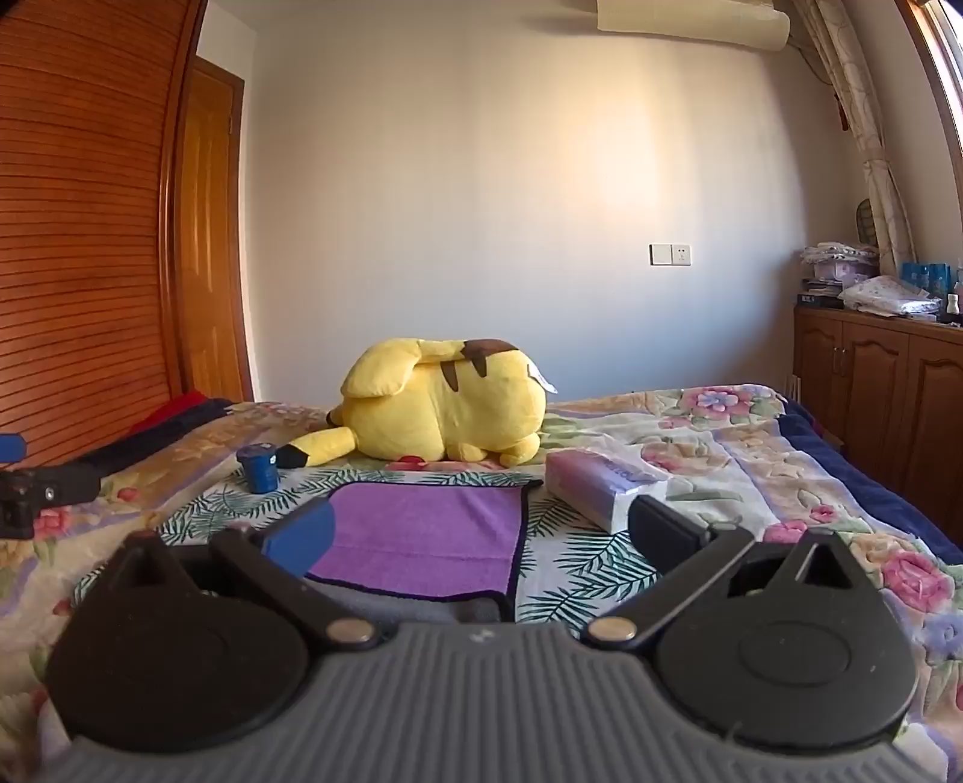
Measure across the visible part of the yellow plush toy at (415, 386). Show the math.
Real span ~ 21.4 cm
Edges: (415, 339), (416, 455)
Span in the image = sqrt((416 - 415)**2 + (455 - 339)**2) = 116 px
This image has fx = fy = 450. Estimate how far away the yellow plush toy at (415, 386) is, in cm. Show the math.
Distance = focal length * real span / span in the image = 450 * 21.4 / 116 = 83.0 cm
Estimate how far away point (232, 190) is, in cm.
172.2
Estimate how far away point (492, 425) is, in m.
0.78
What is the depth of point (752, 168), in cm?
145.6
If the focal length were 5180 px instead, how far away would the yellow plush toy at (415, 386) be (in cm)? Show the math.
Distance = focal length * real span / span in the image = 5180 * 21.4 / 116 = 955.6 cm
